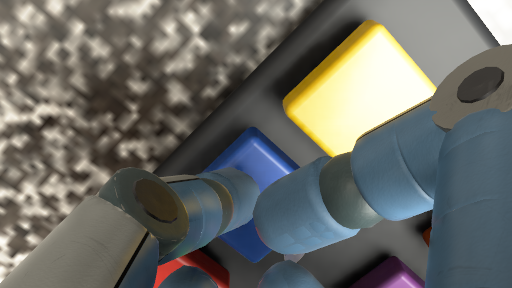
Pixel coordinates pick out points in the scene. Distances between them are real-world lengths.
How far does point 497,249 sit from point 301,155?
0.119m

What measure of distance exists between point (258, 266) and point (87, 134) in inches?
3.82

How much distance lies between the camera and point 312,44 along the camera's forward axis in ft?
0.503

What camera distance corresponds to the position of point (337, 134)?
0.150 meters

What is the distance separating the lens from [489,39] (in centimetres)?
15.6

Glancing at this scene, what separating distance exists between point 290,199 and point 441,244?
47mm

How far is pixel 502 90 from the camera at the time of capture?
0.072m

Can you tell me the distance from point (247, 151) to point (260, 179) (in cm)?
1.3

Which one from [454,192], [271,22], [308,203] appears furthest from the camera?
[271,22]

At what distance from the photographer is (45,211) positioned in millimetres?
193

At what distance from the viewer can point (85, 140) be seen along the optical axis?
0.587ft

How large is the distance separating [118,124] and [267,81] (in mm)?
67

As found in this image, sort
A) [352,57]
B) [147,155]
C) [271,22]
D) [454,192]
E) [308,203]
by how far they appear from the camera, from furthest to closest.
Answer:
[147,155], [271,22], [352,57], [308,203], [454,192]

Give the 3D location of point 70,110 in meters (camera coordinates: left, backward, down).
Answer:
(0.077, -0.173, -0.014)

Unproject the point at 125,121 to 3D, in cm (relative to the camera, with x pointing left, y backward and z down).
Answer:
(5.5, -17.6, -0.9)

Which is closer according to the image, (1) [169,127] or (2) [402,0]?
(2) [402,0]

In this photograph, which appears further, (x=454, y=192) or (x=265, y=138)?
(x=265, y=138)

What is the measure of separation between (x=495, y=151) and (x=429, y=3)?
10.2 centimetres

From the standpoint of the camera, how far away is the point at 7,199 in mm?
189

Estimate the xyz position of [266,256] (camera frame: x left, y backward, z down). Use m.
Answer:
(-0.005, -0.194, 0.052)

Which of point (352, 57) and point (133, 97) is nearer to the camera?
point (352, 57)

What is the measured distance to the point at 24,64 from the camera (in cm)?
16.4

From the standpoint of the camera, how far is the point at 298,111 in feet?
0.479
